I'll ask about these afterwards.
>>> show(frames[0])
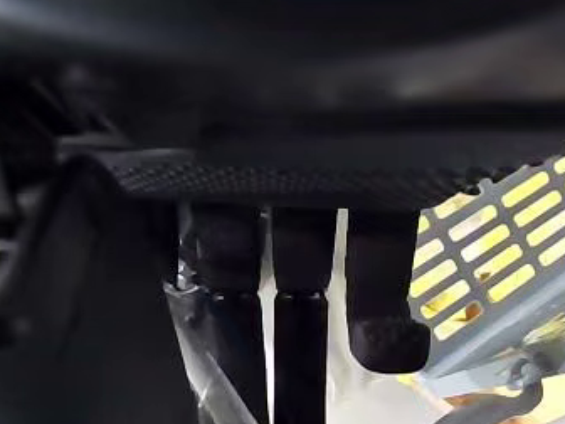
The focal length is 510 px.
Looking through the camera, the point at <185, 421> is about 7 centimetres away.
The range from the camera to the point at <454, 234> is 31 centimetres.
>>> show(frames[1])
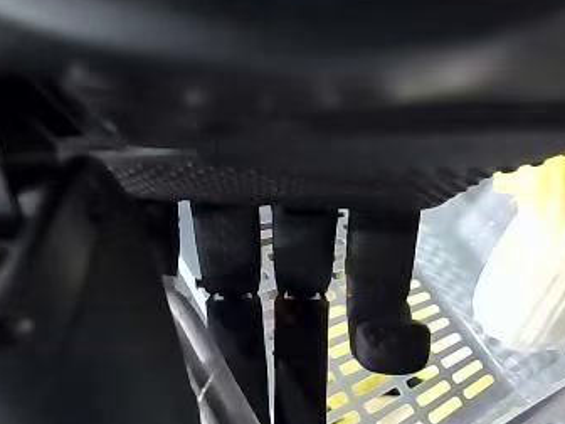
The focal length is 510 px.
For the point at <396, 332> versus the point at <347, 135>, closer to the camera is the point at <347, 135>.
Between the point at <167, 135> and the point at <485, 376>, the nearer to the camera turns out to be the point at <167, 135>.
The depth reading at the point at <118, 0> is 4 centimetres.
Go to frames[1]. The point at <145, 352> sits 6 centimetres from the camera.
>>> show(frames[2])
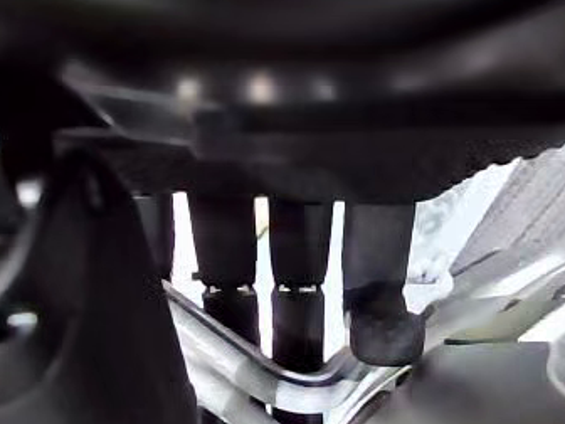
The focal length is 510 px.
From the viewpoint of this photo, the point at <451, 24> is 5 centimetres away.
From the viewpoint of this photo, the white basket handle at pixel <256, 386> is 11 centimetres away.
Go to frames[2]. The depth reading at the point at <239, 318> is 13 centimetres.
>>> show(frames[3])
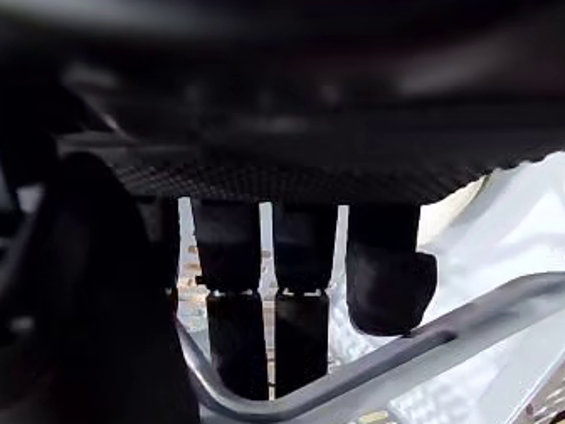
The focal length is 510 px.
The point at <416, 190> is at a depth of 8 centimetres.
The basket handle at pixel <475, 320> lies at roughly 11 centimetres from the camera.
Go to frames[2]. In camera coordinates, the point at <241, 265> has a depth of 14 centimetres.
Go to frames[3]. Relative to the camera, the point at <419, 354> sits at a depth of 10 centimetres.
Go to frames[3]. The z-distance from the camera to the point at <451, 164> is 6 centimetres.
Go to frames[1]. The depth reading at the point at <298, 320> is 14 centimetres.
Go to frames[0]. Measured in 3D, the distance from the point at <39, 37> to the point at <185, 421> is 5 centimetres.
